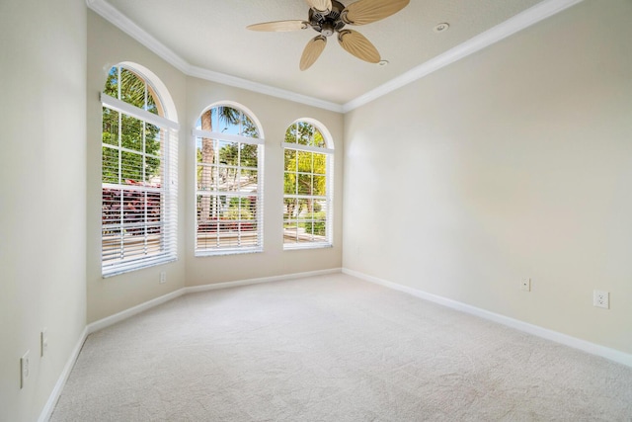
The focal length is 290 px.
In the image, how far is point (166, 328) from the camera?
2678mm

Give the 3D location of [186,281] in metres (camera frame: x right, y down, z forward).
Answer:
(-1.69, 0.91, 3.77)

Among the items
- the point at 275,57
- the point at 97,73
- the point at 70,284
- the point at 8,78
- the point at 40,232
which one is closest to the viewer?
the point at 8,78

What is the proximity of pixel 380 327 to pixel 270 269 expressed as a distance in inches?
82.2

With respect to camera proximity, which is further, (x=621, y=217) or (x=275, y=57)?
(x=275, y=57)

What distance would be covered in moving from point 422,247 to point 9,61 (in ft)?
12.3

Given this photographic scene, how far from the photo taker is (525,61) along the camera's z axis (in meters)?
2.67

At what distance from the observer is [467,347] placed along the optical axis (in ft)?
7.78

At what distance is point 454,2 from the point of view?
243 cm

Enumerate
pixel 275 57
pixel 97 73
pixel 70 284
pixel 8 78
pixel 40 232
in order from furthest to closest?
pixel 275 57 > pixel 97 73 > pixel 70 284 > pixel 40 232 > pixel 8 78

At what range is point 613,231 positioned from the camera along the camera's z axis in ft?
7.14

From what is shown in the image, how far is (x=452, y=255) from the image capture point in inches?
130

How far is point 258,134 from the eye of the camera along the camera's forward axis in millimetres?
4316

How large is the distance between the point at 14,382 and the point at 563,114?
3.88m

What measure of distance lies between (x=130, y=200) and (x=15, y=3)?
6.74ft

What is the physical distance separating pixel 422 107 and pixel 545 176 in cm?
166

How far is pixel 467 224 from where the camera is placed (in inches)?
125

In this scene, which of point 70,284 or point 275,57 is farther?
point 275,57

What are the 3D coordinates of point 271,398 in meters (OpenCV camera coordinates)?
(-0.27, 1.11, 1.71)

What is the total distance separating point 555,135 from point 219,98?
3755 mm

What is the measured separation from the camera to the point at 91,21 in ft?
8.16

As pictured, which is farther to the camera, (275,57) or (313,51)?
(275,57)

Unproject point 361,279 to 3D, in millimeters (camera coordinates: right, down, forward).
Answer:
(730, 1083, 4605)
